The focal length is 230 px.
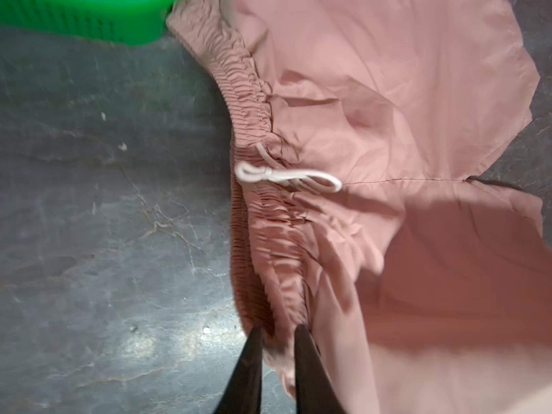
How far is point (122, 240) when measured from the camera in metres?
0.21

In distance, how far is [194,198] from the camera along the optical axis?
23.3cm

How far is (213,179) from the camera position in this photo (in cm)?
23.9

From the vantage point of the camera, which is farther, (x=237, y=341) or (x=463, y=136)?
(x=463, y=136)

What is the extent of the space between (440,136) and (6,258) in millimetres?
465

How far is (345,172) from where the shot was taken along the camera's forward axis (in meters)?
0.23

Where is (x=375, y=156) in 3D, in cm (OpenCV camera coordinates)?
(10.5, -4.9, 24.2)

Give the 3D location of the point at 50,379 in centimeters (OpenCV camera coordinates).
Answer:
(-18.7, 13.4, 19.7)

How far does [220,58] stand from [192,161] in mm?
91

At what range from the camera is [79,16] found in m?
0.16

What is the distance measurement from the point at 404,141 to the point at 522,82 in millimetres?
262

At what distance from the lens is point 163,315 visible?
0.22 m

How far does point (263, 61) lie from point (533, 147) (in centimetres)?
51.2

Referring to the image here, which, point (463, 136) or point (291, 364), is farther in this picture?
point (463, 136)

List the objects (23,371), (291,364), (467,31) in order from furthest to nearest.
(467,31), (23,371), (291,364)

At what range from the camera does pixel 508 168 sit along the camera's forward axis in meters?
0.38

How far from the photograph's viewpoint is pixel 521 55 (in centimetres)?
34.9

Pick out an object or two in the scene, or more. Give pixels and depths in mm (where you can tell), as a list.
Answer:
- white drawstring [286,177]
- gathered waistband [251,97]: 194 mm
